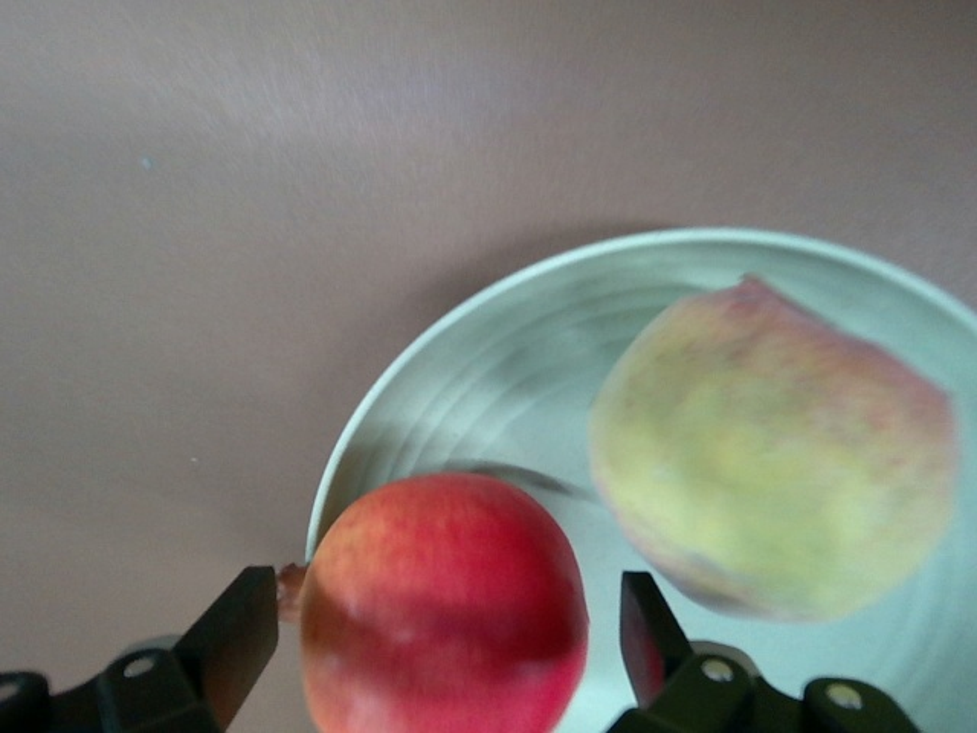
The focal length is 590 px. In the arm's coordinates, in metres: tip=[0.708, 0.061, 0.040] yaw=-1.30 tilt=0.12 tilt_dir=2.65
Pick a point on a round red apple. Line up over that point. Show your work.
Round red apple: pixel (441, 603)
Going straight down, the gripper lands at: (453, 583)
Error right in the picture ≈ 0.001 m
Error up in the picture ≈ 0.012 m (measured parallel to the ground, though from here the point appears below the landing spot)
Picture right, in the arm's axes = (cos(yaw), sin(yaw)) = (cos(-1.30), sin(-1.30)) = (0.267, -0.964)
Picture up, in the arm's axes = (-sin(yaw), cos(yaw)) = (0.964, 0.267)
Move = error right * picture right + error up * picture up = 0.001 * (0.267, -0.964) + 0.012 * (0.964, 0.267) = (0.012, 0.002) m
Target = tip + move = (0.708, 0.061) + (0.012, 0.002) = (0.720, 0.063) m
Length of the move = sqrt(0.012^2 + 0.002^2) = 0.012 m
Lined up before the move (within 0.02 m)? 0.012 < 0.02, so yes
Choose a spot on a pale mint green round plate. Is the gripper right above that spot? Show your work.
Pale mint green round plate: pixel (504, 384)
Going straight down, the gripper lands at: (453, 583)
Error right in the picture ≈ 0.013 m
Error up in the picture ≈ 0.050 m
Picture right, in the arm's axes = (cos(yaw), sin(yaw)) = (cos(-1.30), sin(-1.30)) = (0.267, -0.964)
Picture up, in the arm's axes = (-sin(yaw), cos(yaw)) = (0.964, 0.267)
Move = error right * picture right + error up * picture up = 0.013 * (0.267, -0.964) + 0.050 * (0.964, 0.267) = (0.052, 0.001) m
Target = tip + move = (0.708, 0.061) + (0.052, 0.001) = (0.760, 0.062) m
Length of the move = sqrt(0.052^2 + 0.001^2) = 0.052 m
Lined up (within 0.02 m)? 0.052 >= 0.02, so no
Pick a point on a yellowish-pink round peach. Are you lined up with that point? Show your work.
Yellowish-pink round peach: pixel (770, 458)
Going straight down, the gripper lands at: (453, 583)
Error right in the picture ≈ 0.066 m
Error up in the picture ≈ 0.052 m
Picture right, in the arm's axes = (cos(yaw), sin(yaw)) = (cos(-1.30), sin(-1.30)) = (0.267, -0.964)
Picture up, in the arm's axes = (-sin(yaw), cos(yaw)) = (0.964, 0.267)
Move = error right * picture right + error up * picture up = 0.066 * (0.267, -0.964) + 0.052 * (0.964, 0.267) = (0.068, -0.050) m
Target = tip + move = (0.708, 0.061) + (0.068, -0.050) = (0.776, 0.011) m
Length of the move = sqrt(0.068^2 + (-0.050)^2) = 0.084 m
Lined up (within 0.02 m)? 0.084 >= 0.02, so no
